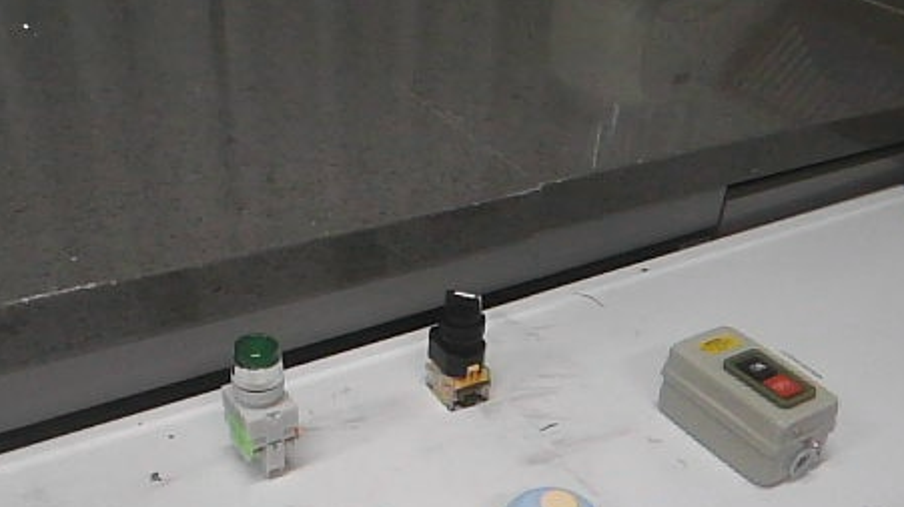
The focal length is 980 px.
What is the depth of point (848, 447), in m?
0.64
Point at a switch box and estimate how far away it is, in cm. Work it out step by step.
Position in the image: (758, 409)
Endpoints: (668, 358), (820, 451)
Span in the image = sqrt((820 - 668)^2 + (451 - 358)^2) = 178 px
True span ≈ 10.7 cm
Depth = focal length * true span / span in the image = 980 * 10.7 / 178 = 58.9 cm
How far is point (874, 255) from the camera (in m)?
0.86
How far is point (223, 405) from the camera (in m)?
0.61
